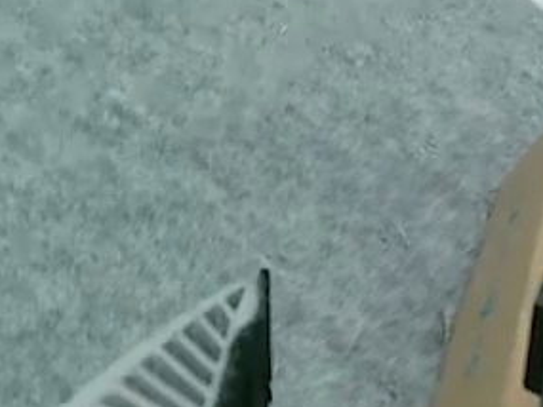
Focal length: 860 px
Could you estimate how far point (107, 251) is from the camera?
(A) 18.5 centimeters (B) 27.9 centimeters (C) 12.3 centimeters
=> (B)
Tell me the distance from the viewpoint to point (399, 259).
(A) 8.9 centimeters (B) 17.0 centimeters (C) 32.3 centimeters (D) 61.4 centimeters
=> (C)
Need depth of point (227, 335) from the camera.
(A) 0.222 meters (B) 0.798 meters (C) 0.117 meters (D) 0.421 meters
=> (C)
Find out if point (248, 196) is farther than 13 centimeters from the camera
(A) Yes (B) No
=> (A)
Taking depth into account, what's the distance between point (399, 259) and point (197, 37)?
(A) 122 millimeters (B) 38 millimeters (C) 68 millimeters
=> (A)
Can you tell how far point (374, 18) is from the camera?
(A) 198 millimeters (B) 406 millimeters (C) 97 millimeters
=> (B)
